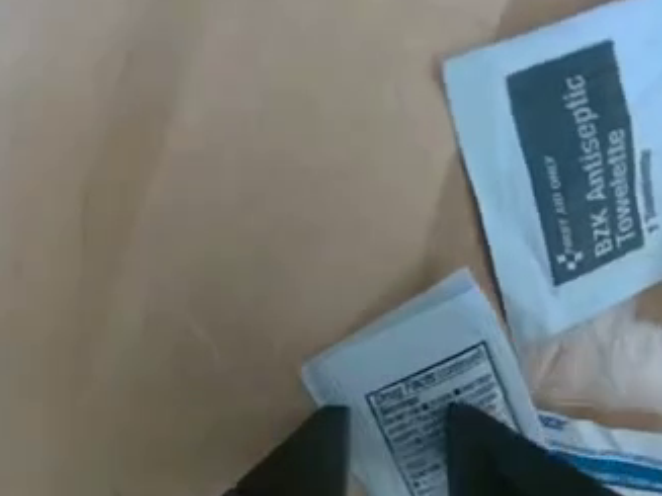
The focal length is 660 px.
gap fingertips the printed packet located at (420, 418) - 5 mm
